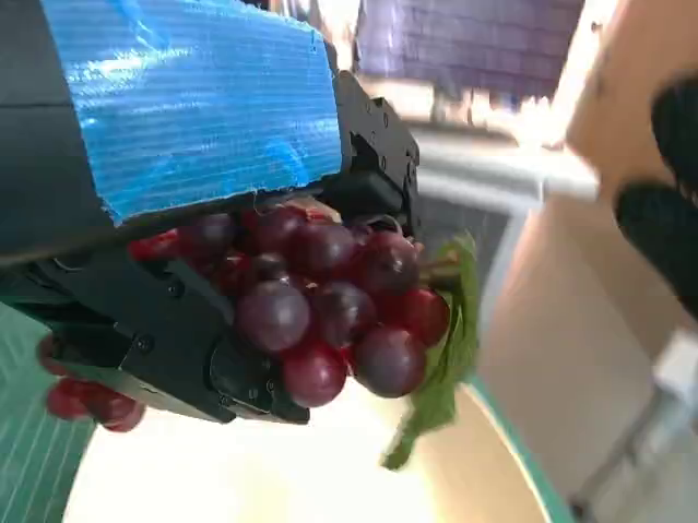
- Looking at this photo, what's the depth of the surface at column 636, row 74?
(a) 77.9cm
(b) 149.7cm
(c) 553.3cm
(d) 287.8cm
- d
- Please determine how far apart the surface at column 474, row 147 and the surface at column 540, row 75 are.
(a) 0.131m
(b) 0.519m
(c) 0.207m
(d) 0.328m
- d
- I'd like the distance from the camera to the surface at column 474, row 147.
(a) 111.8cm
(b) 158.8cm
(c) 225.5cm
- a
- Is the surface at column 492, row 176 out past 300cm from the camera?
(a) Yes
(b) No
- b
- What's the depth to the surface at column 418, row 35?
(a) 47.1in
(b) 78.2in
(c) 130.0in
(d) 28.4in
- a
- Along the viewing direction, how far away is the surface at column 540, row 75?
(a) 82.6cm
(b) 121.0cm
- b
